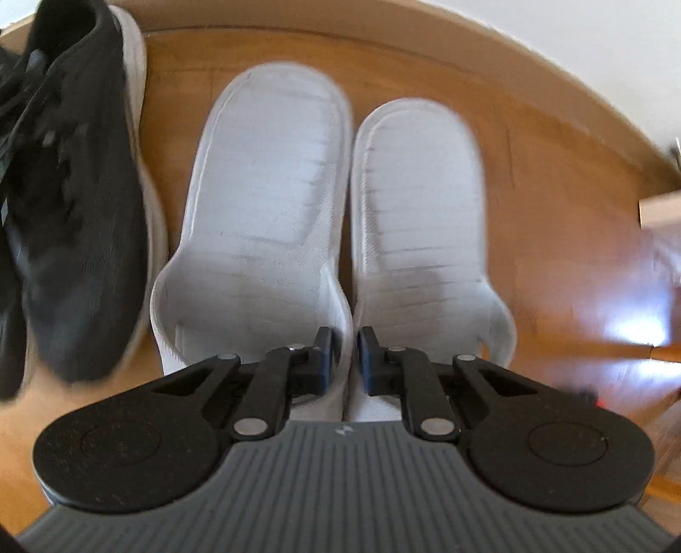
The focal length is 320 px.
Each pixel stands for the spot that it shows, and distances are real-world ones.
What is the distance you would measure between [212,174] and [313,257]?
6.3cm

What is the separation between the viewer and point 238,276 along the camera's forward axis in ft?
0.455

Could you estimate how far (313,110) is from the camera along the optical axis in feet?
0.473

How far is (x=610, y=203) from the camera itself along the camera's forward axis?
0.830 ft

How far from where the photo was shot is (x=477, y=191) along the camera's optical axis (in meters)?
0.160

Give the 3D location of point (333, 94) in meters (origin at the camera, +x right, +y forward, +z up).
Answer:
(-0.006, 0.145, 0.093)

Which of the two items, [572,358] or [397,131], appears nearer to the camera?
[397,131]

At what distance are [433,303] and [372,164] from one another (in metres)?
0.076

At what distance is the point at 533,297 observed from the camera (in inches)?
8.54

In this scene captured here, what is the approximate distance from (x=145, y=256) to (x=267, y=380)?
10.7 centimetres

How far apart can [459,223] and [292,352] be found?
110 millimetres

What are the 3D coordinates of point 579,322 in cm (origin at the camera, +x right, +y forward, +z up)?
(21.0, 23.0, -4.2)

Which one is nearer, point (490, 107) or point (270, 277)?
point (270, 277)

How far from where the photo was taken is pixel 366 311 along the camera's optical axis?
149 mm

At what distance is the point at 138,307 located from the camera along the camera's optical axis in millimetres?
139

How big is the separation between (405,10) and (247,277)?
6.77 inches

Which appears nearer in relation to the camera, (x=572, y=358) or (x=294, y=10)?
(x=294, y=10)

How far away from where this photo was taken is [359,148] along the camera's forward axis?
0.152m

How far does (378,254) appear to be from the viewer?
152 millimetres

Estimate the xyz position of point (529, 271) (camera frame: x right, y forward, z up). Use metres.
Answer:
(0.141, 0.217, 0.003)
